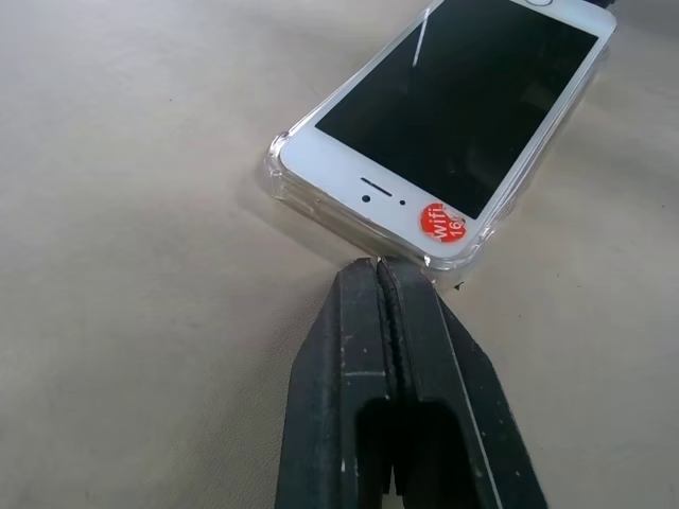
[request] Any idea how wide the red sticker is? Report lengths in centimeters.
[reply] ~1.1 centimeters.
